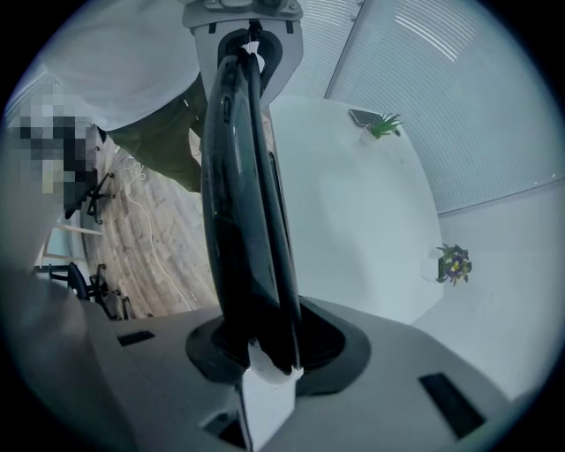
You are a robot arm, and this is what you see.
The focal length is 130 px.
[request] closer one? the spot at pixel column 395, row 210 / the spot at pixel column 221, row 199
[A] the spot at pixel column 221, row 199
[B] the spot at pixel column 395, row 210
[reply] [A]
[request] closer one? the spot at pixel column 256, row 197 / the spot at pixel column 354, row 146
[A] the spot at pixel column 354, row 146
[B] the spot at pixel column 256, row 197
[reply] [B]
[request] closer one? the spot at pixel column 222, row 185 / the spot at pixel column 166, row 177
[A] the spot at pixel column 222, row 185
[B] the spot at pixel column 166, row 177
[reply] [A]
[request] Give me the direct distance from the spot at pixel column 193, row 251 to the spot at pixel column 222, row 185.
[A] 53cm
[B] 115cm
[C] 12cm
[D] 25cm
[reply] [B]
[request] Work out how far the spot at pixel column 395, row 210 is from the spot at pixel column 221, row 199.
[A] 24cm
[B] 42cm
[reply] [B]
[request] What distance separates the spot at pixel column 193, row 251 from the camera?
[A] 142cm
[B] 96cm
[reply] [B]
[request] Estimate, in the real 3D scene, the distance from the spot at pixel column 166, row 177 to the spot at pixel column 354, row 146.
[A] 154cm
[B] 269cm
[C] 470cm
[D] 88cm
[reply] [A]
